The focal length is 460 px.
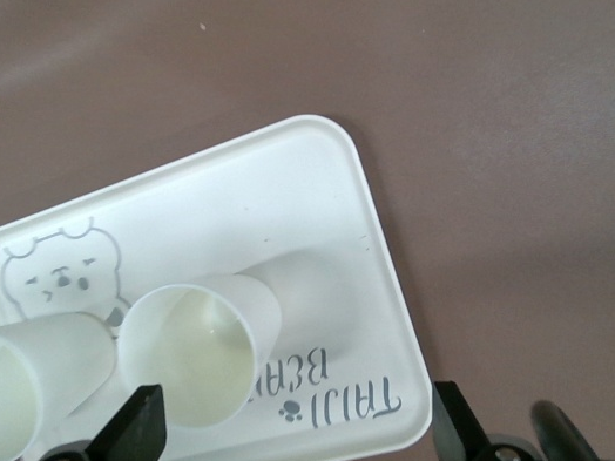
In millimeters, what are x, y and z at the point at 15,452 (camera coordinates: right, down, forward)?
(-166, 127, 266)

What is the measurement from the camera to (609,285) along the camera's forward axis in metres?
0.263

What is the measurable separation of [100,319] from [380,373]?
0.204m

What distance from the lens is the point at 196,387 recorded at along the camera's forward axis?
26.2 cm

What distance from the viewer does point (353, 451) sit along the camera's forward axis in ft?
0.981

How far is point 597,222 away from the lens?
0.859 feet

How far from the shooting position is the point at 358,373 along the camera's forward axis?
0.298 metres

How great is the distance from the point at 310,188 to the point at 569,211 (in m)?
0.159

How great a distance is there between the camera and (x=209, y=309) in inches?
12.33

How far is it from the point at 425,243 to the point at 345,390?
4.35 inches

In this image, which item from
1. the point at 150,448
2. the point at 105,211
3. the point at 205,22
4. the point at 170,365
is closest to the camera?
the point at 150,448

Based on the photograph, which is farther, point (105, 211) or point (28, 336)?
point (105, 211)

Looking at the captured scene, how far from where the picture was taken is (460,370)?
286 millimetres

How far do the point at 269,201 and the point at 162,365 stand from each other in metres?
0.118

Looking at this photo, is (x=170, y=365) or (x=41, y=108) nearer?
(x=170, y=365)

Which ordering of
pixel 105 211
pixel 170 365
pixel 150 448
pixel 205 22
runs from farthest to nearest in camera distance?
1. pixel 105 211
2. pixel 205 22
3. pixel 170 365
4. pixel 150 448

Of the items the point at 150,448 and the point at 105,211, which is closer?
the point at 150,448

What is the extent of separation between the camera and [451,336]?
28.6 cm

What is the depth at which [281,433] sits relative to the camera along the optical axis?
313 millimetres

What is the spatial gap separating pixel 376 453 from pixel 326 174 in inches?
7.19

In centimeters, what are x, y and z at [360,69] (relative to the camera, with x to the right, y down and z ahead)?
(3.4, -10.2, 28.5)

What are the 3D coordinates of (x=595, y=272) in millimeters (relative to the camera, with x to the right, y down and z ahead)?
(174, 26, 264)

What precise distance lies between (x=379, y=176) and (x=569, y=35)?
0.139 metres
